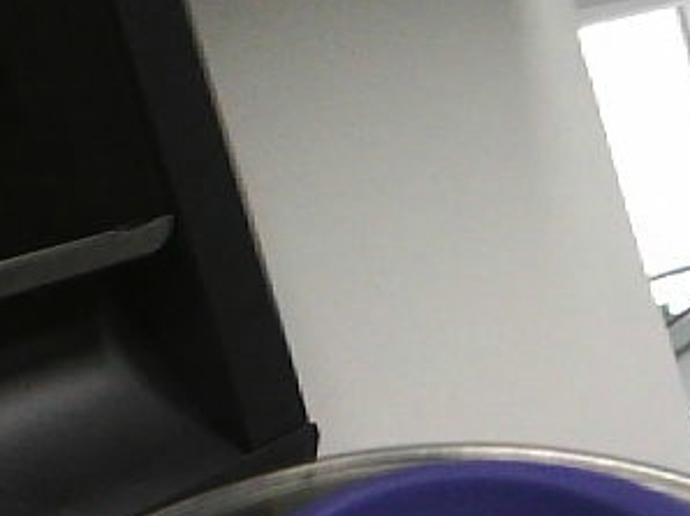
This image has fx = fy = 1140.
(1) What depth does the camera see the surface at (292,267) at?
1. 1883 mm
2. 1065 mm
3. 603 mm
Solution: 3
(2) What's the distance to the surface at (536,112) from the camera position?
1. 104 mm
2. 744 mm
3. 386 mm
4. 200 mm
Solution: 2
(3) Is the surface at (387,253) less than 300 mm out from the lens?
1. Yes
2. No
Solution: 2
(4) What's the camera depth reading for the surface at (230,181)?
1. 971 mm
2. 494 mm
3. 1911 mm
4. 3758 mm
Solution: 2
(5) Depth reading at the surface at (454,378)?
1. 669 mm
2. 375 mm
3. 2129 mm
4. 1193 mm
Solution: 1
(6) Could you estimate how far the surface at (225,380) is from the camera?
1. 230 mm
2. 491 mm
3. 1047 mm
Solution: 2
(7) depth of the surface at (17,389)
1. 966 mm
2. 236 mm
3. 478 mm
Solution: 3
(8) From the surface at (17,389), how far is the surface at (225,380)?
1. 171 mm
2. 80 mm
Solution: 2
